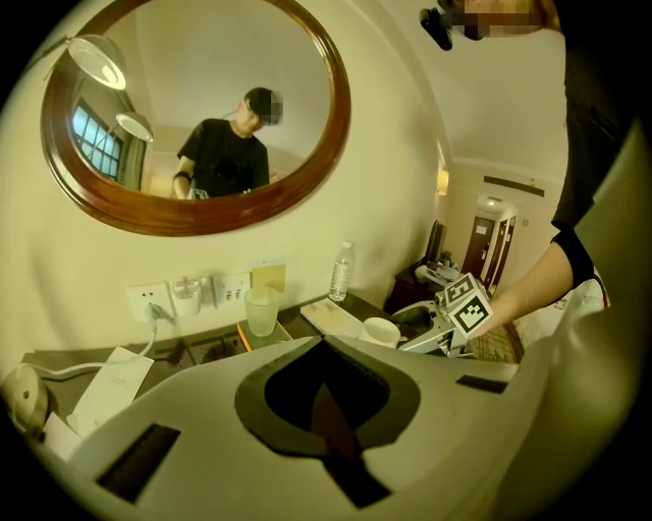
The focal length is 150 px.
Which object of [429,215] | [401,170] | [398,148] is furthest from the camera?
[429,215]

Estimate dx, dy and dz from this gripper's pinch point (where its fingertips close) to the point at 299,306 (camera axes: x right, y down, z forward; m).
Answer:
(-0.084, 0.113, 0.393)

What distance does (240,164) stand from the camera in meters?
0.275

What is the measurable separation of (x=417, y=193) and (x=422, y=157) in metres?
0.338

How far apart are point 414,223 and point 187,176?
1.464m

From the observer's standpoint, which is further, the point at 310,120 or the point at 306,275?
the point at 306,275

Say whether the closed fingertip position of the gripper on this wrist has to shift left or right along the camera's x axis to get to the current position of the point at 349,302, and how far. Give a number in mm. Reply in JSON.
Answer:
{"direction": "right", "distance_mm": 99}

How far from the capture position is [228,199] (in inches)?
10.82

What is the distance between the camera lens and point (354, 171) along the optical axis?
52.5 centimetres

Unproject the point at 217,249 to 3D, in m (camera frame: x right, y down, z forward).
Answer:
(-0.231, -0.018, 0.305)

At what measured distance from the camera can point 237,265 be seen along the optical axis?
346 millimetres

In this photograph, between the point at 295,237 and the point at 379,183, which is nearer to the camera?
the point at 295,237

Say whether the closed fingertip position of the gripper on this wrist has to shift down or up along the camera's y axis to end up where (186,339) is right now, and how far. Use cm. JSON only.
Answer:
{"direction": "down", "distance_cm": 14.6}

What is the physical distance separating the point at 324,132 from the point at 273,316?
0.521 metres

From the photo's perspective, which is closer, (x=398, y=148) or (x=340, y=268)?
(x=340, y=268)

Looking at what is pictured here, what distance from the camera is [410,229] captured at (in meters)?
1.165

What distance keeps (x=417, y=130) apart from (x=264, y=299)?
1468 millimetres

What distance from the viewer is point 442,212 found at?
233.3 cm

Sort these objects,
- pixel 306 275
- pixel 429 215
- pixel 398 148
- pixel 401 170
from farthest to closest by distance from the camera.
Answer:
pixel 429 215, pixel 401 170, pixel 398 148, pixel 306 275

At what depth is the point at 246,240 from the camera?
1.133 feet

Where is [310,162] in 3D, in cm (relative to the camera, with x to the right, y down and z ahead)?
(-3.0, -25.6, 37.3)

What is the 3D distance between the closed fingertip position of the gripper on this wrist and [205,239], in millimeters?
320

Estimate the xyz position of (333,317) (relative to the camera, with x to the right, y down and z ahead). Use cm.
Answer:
(3.6, 18.1, 44.1)

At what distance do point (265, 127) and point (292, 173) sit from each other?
0.128 metres

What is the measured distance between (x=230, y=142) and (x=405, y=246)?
1315 millimetres

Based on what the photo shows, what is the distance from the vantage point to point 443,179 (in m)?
1.637

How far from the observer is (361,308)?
21.11 inches
